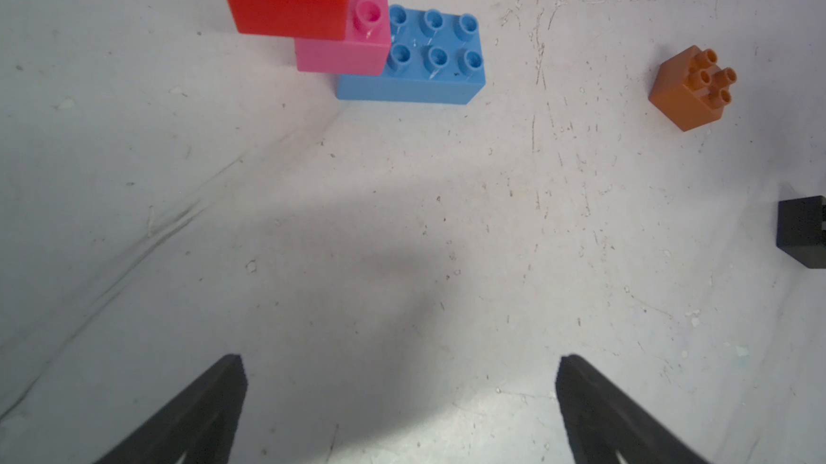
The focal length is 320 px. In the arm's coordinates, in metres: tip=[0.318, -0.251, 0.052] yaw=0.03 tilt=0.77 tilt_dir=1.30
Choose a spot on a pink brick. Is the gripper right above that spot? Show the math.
Pink brick: at (354, 56)
Going straight down, the gripper lands at: (382, 351)
Error right in the picture ≈ -0.020 m
Error up in the picture ≈ 0.097 m
Picture right, in the arm's axes = (cos(yaw), sin(yaw)) = (cos(0.03), sin(0.03)) = (1.000, 0.030)
Picture up, in the arm's axes = (-sin(yaw), cos(yaw)) = (-0.030, 1.000)
Move = error right × picture right + error up × picture up = -0.020 × (1.000, 0.030) + 0.097 × (-0.030, 1.000) = (-0.023, 0.096) m
Goal = tip + move = (0.318, -0.251) + (-0.023, 0.096) = (0.295, -0.155) m
Distance to move = √((-0.023)² + 0.096²) = 0.099 m
Lined up (within 0.02 m)? 0.099 ≥ 0.02, so no
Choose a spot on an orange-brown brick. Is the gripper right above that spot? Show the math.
Orange-brown brick: at (688, 93)
Going straight down, the gripper lands at: (382, 351)
Error right in the picture ≈ 0.170 m
Error up in the picture ≈ 0.121 m
Picture right, in the arm's axes = (cos(yaw), sin(yaw)) = (cos(0.03), sin(0.03)) = (1.000, 0.030)
Picture up, in the arm's axes = (-sin(yaw), cos(yaw)) = (-0.030, 1.000)
Move = error right × picture right + error up × picture up = 0.170 × (1.000, 0.030) + 0.121 × (-0.030, 1.000) = (0.166, 0.126) m
Goal = tip + move = (0.318, -0.251) + (0.166, 0.126) = (0.484, -0.125) m
Distance to move = √(0.166² + 0.126²) = 0.208 m
Lined up (within 0.02 m)? 0.208 ≥ 0.02, so no
